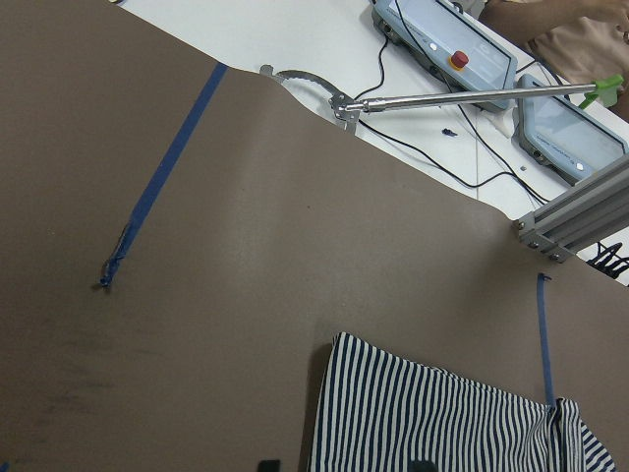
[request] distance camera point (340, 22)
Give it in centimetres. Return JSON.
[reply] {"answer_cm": 77.2}
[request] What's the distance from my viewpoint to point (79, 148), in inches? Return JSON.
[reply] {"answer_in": 13.0}
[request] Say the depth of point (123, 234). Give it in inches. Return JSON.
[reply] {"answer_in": 12.4}
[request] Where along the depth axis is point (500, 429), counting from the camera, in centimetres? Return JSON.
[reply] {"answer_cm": 37.7}
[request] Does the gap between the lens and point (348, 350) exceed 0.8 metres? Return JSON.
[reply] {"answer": false}
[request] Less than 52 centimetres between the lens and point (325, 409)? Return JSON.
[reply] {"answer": true}
